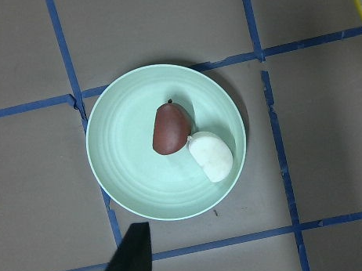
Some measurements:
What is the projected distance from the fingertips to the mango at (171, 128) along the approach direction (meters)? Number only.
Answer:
0.273
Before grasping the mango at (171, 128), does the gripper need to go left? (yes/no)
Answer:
yes
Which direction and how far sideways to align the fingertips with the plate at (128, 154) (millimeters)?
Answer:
149 to the left
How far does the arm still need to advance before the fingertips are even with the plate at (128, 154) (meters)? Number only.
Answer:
0.316
